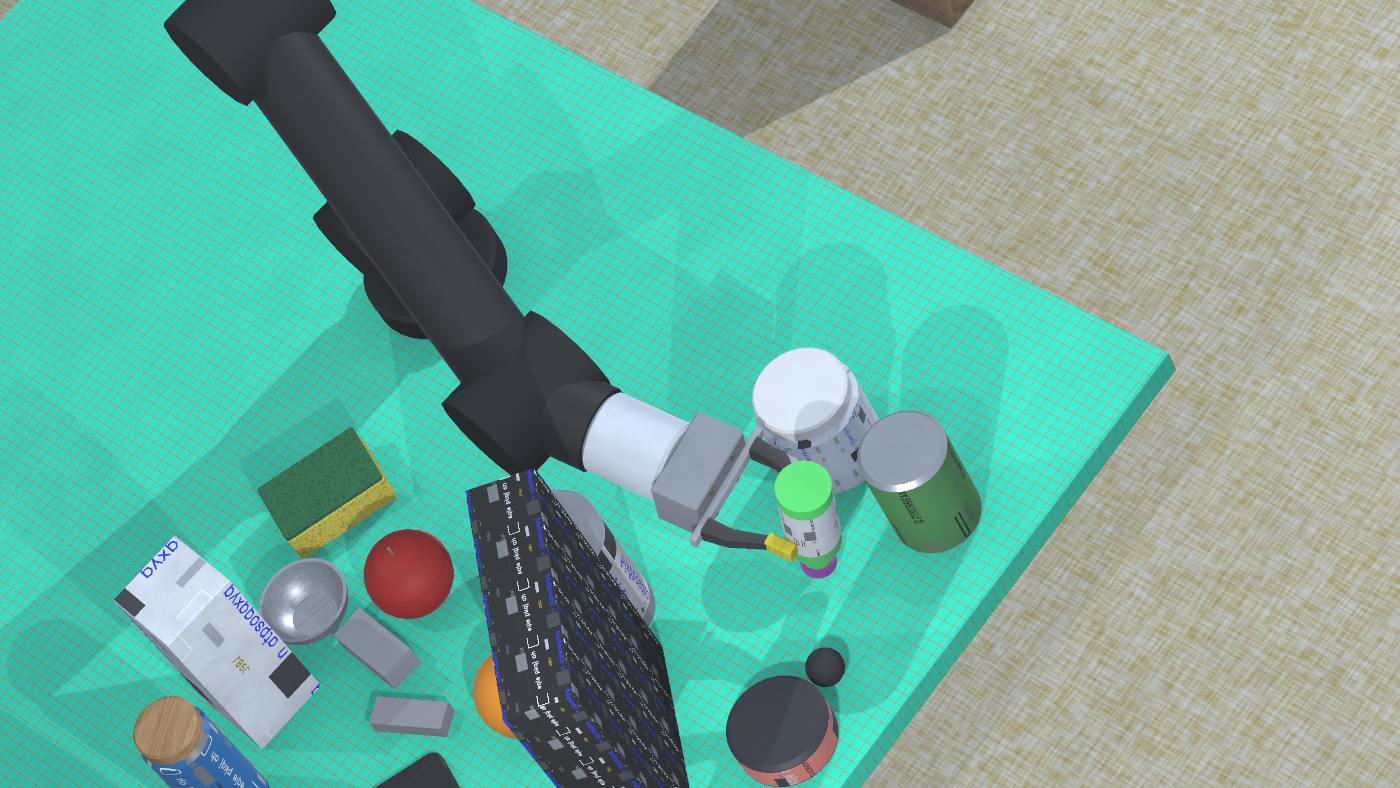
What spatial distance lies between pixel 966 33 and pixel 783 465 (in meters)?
1.479

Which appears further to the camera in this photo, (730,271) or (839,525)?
(730,271)

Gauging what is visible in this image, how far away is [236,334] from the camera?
3.772 metres

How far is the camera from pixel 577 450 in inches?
133.70

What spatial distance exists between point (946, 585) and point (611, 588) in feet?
0.896

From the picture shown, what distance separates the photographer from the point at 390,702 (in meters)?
3.498

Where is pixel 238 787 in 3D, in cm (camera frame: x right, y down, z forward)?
(-37.4, 31.9, 344.8)

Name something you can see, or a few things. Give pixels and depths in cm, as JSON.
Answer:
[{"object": "jar", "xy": [191, 748], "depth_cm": 338.3}, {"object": "block", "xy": [411, 716], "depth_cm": 348.4}]

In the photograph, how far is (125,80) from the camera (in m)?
3.972

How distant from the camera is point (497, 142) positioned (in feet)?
12.426

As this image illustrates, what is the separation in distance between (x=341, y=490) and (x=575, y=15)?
1476 mm

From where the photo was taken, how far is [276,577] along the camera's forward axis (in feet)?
11.754

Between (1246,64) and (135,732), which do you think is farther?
(1246,64)

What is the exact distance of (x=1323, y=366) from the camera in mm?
4394

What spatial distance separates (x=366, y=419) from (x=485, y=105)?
1.074ft

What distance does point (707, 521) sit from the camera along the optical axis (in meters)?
3.364

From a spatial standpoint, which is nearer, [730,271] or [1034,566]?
[730,271]

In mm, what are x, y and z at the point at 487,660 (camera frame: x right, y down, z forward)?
(-171, 215, 3427)
